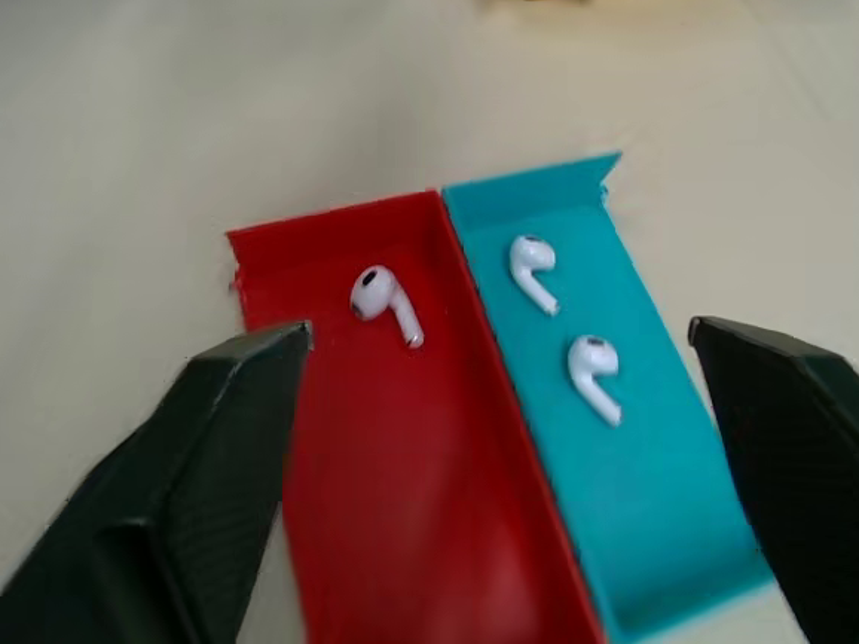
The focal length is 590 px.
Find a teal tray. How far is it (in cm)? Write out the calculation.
Position in the image: (636, 438)
Opposite edges: (529, 171), (691, 616)
Apparent size = √((691 − 529)² + (616 − 171)²) = 474 px
Real size ≈ 16.1 cm
Depth = focal length × real size ÷ apparent size = 590 × 16.1 ÷ 474 = 20.0 cm
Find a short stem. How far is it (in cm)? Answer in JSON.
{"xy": [404, 319], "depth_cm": 22.0}
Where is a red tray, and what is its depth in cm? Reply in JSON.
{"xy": [400, 451], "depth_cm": 20.5}
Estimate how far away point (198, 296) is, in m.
0.221
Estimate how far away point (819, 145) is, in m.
0.308
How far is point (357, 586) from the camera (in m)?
0.186
